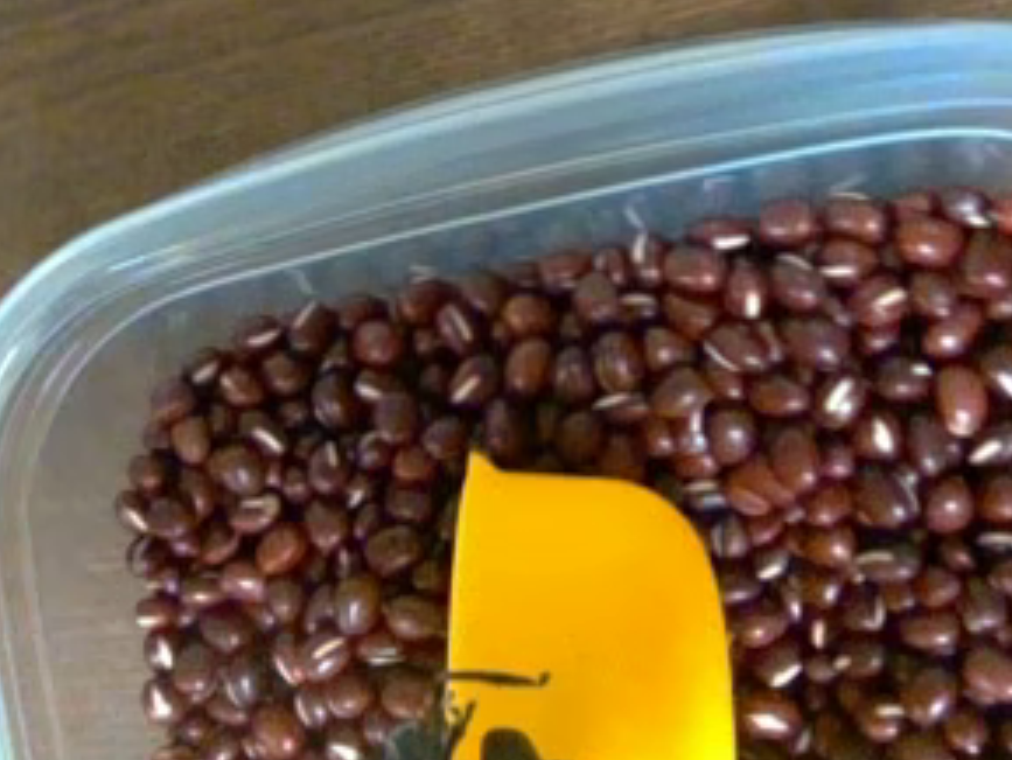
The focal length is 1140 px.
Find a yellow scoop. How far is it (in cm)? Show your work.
Location: (586, 600)
Endpoints: (474, 721), (733, 721)
Size in pixels = 733 − 474 = 259 px
Real size ≈ 2.8 cm
Depth = focal length × real size ÷ size in pixels = 1140 × 2.8 ÷ 259 = 12.3 cm
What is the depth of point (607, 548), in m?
0.126
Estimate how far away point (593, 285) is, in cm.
14.6
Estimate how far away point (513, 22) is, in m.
0.194
